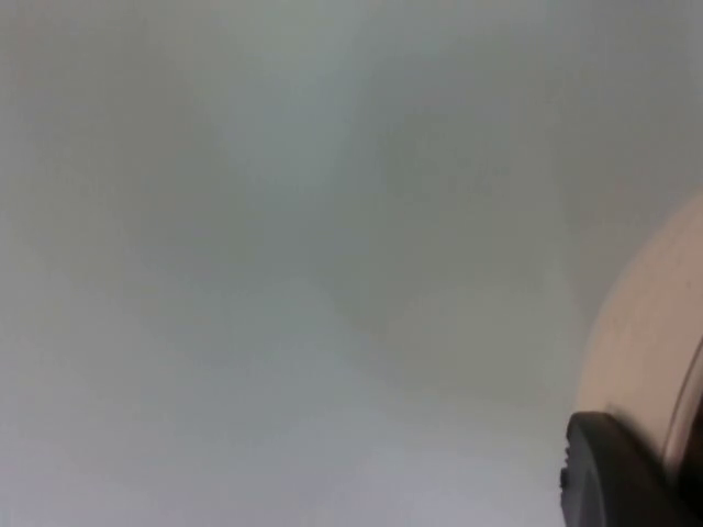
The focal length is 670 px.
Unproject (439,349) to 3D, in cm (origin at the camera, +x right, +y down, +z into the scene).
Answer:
(2.7, 2.4, 21.7)

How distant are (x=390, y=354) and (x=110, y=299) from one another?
86 mm

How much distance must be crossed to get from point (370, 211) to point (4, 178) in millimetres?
105

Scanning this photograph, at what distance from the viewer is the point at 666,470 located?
0.099m

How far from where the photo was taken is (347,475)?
0.216 meters

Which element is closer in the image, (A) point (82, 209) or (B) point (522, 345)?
(A) point (82, 209)

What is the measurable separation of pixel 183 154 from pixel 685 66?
6.44 inches

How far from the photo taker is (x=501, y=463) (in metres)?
0.224

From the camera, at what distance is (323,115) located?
0.204 meters

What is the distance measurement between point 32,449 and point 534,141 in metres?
0.178

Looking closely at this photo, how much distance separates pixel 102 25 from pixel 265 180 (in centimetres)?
6.2

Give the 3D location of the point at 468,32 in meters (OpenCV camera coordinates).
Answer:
(0.035, -0.075, 0.209)

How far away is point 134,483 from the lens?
20.5 centimetres

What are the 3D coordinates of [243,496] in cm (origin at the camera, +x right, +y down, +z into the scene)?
(-3.5, 6.9, 21.1)

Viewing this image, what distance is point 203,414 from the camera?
207 mm

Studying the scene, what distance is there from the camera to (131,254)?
19.9 centimetres

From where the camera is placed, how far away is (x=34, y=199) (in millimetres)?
193

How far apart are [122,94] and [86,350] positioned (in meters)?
0.075

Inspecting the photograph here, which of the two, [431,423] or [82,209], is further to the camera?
[431,423]

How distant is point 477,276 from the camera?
215 millimetres
